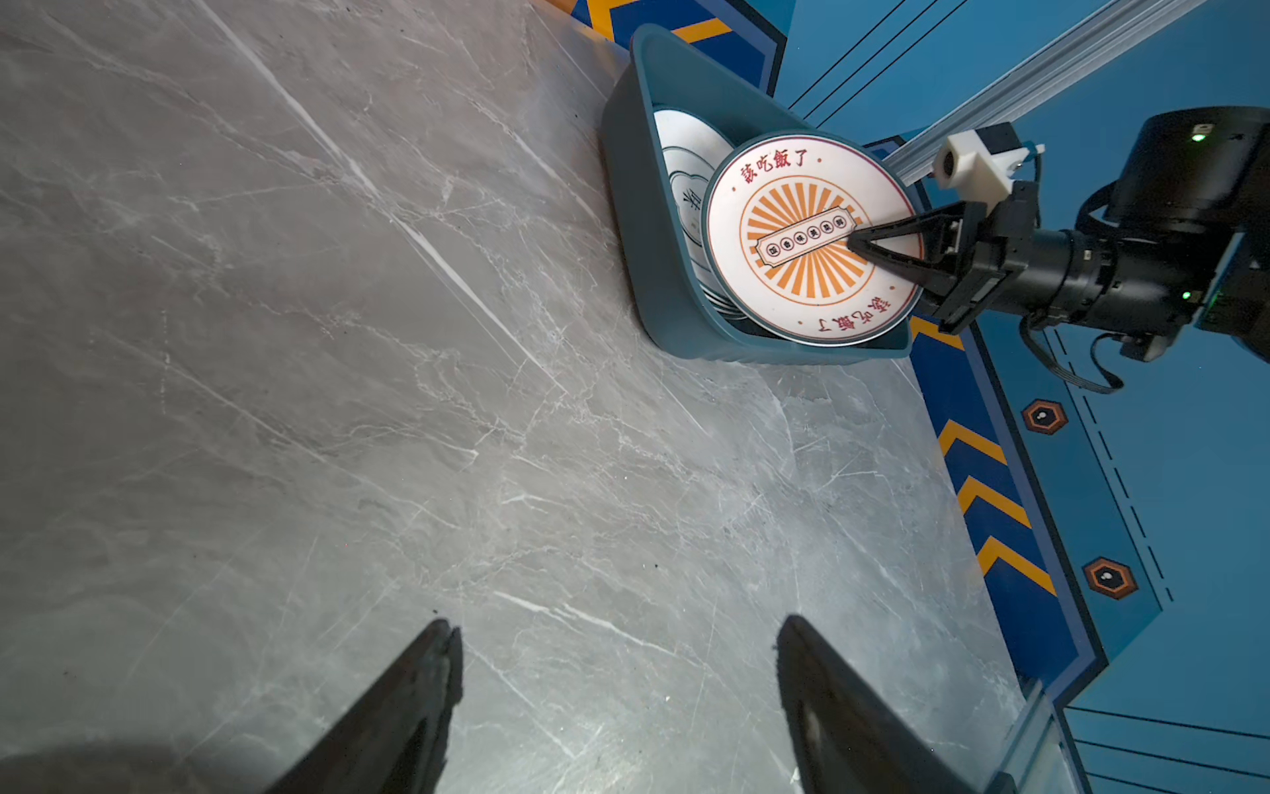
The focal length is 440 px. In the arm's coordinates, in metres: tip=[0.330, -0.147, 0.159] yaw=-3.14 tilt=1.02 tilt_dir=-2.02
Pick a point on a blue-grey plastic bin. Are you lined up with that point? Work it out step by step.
Blue-grey plastic bin: pixel (672, 75)
Spot straight below the gripper: (427, 621)
Gap right in the image: about 0.122 m
Gap up in the image: about 0.384 m
Image right, in the arm's axes = (cos(yaw), sin(yaw)) = (cos(-3.14), sin(-3.14)) = (-1.000, -0.002)
Image up, in the arm's axes = (-sin(yaw), cos(yaw)) = (0.002, -1.000)
Move = gap right * image right + gap up * image up = 0.122 * (-1.000, -0.002) + 0.384 * (0.002, -1.000) = (-0.121, -0.384) m
Target = tip + move = (0.330, -0.147) + (-0.121, -0.384) = (0.209, -0.531) m
Length of the move = sqrt((-0.121)^2 + (-0.384)^2) = 0.403 m
Lined up (within 0.02 m)? 0.403 >= 0.02, so no
